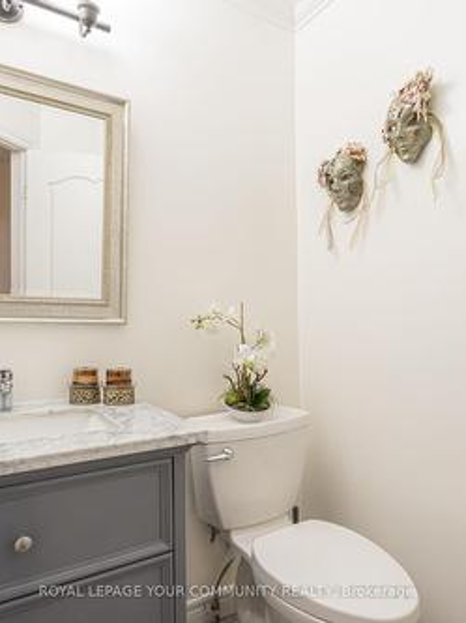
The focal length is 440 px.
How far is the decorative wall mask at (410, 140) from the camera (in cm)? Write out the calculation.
Edge pixels: (429, 69), (375, 195)
Real size: about 42.4 cm
Size in pixels = sqrt((429 - 375)^2 + (195 - 69)^2) = 137 px
Depth = focal length * real size / size in pixels = 440 * 42.4 / 137 = 136.2 cm
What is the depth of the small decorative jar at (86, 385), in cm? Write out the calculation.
Edge pixels: (84, 366), (84, 405)
Real size: about 11.9 cm
Size in pixels = 405 - 366 = 39 px
Depth = focal length * real size / size in pixels = 440 * 11.9 / 39 = 134.3 cm
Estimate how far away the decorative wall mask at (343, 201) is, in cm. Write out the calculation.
Edge pixels: (334, 152), (334, 247)
Real size: about 35.0 cm
Size in pixels = 247 - 152 = 95 px
Depth = focal length * real size / size in pixels = 440 * 35.0 / 95 = 162.1 cm
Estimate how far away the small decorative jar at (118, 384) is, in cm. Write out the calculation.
Edge pixels: (118, 367), (118, 405)
Real size: about 12.0 cm
Size in pixels = 405 - 367 = 38 px
Depth = focal length * real size / size in pixels = 440 * 12.0 / 38 = 138.9 cm
